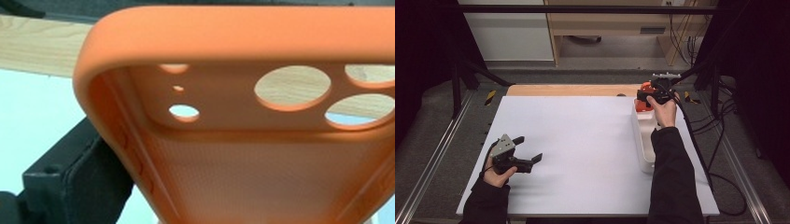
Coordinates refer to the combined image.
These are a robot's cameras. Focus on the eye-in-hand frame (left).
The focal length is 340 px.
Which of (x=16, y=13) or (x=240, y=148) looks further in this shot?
(x=16, y=13)

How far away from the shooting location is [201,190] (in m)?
0.107

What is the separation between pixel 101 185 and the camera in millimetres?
79

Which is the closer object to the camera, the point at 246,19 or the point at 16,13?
the point at 246,19

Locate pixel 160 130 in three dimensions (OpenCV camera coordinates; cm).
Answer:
(-0.8, 0.4, 7.9)

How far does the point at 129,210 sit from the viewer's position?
0.255 m

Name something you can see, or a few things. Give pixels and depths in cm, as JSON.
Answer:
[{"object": "orange phone case", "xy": [289, 140], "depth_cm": 7.7}]

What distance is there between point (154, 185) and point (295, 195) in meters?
0.044

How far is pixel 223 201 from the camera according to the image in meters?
0.119

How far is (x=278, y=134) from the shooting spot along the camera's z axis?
77 mm

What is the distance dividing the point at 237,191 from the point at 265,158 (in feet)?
0.085

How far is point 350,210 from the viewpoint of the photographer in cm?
11.5

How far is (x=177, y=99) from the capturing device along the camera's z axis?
69mm

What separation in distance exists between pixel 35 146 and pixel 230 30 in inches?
11.18

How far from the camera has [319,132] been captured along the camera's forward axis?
2.98 inches

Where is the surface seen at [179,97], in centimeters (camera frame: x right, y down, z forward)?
(-0.3, -0.3, 6.9)

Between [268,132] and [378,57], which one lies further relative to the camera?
[268,132]
